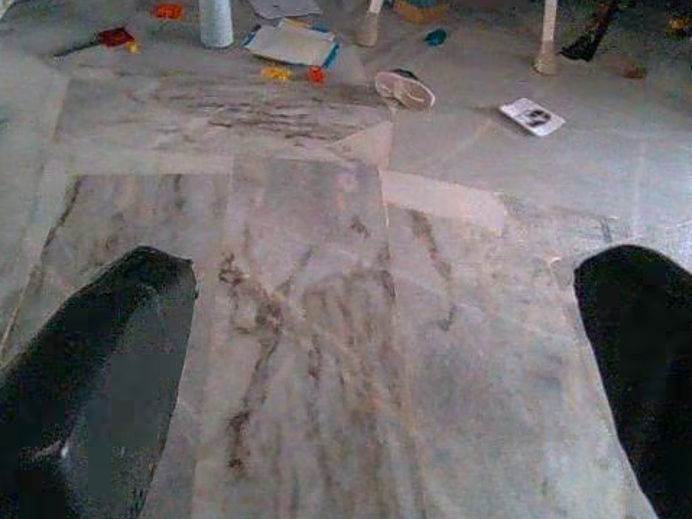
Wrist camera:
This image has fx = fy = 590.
Prompt: Estimate the camera's range to the spot at pixel (434, 476). Give it in centimeters. Just the number.
Response: 84.2

Prompt: Estimate the camera's range to the spot at pixel (370, 425). Give it in centimeters. Just the number.
Response: 87.8

Prompt: Compared with the spot at pixel (317, 331), is the spot at pixel (62, 178) farther from the camera?
Response: yes

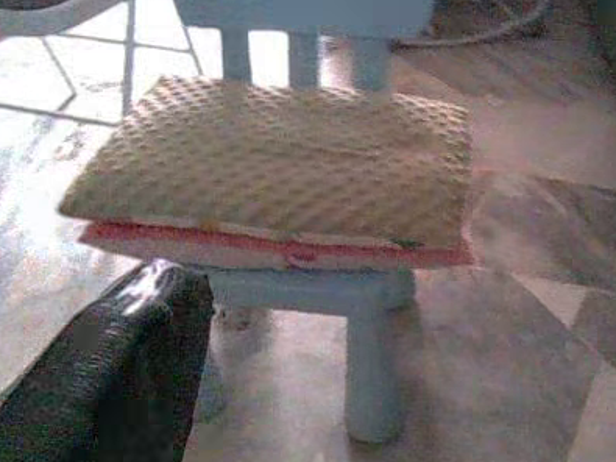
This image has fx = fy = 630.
Prompt: Estimate the camera's range to the spot at pixel (445, 283). Give it in centimeters. Just the number.
Response: 108.7

Prompt: Estimate the camera's range to the spot at pixel (569, 451). Give it in centimeters. Just the number.
Response: 83.7

Prompt: Compared with the spot at pixel (2, 256), is the spot at pixel (504, 336) farther from the camera?
Response: no

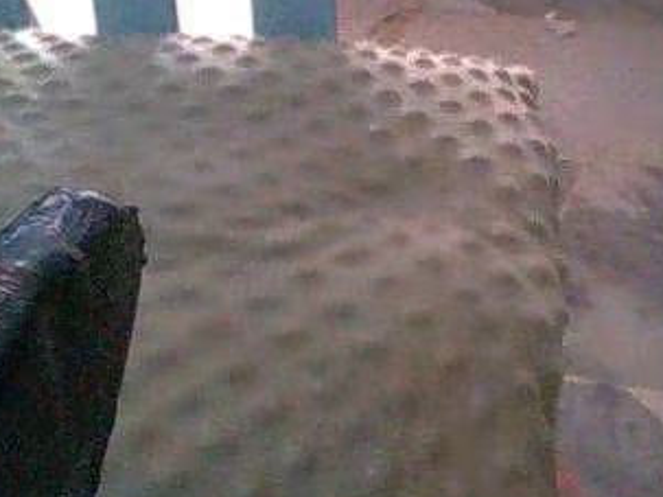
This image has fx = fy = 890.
Prompt: Estimate the camera's range to the spot at pixel (587, 233). Give it in centimeters. Just the number.
Response: 89.6

Prompt: Estimate the camera's range to the spot at pixel (270, 149). Give it in centimeters. Just the number.
Response: 35.7

Prompt: Compared with the spot at pixel (486, 412), is the spot at pixel (73, 108) farther from the camera?
Response: yes

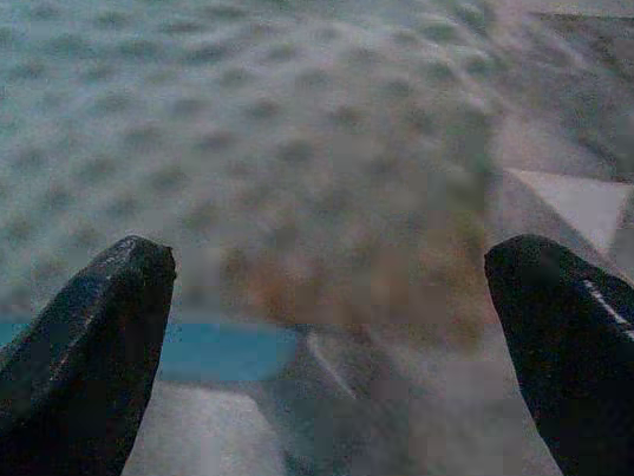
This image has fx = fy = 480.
Prompt: Estimate the camera's range to the spot at pixel (337, 2). Give it in centimeters. Just the number.
Response: 16.4

Prompt: Estimate the camera's range to the spot at pixel (209, 226). Give it in centimeters. Just the number.
Response: 12.8

Prompt: Compared with the spot at pixel (98, 262), is the spot at pixel (157, 58) farther from the camera?
Response: yes

